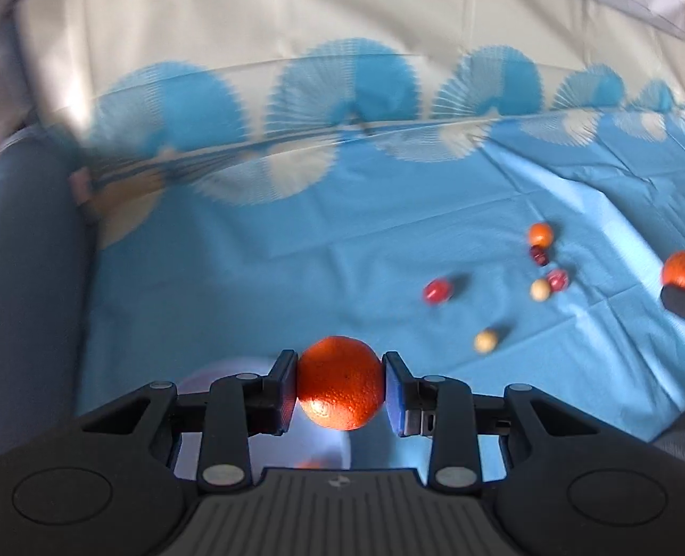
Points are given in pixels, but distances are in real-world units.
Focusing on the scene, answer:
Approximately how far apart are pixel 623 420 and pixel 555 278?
0.198 meters

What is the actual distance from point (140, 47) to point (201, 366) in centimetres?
44.9

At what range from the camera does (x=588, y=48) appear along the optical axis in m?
0.626

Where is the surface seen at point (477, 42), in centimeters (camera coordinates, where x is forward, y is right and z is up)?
(58.2, 23.8, 41.4)

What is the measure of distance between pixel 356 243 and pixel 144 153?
0.363 m

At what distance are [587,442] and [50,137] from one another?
0.701 m

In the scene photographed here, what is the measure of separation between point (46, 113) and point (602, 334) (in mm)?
851

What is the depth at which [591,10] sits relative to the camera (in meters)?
0.571

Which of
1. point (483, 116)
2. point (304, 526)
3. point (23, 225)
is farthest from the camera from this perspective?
point (483, 116)

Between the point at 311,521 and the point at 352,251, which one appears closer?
the point at 311,521

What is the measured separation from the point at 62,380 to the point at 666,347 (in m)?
0.750

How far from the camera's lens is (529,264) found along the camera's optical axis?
0.489 metres

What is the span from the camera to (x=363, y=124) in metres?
0.631

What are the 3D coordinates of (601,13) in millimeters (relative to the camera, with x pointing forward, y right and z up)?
(577, 563, 567)

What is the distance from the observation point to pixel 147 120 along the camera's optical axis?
515mm

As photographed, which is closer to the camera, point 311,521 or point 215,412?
point 311,521

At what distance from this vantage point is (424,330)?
1.437 feet

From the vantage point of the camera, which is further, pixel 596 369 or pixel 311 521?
pixel 596 369

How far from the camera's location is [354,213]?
54.9cm

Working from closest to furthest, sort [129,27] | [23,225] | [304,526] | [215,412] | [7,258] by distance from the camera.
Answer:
[304,526] → [215,412] → [7,258] → [23,225] → [129,27]

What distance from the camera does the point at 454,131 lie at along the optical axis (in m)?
0.658

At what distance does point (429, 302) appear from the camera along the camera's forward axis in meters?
0.452

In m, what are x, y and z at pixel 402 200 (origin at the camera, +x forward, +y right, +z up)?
(0.563, 0.087, 0.111)
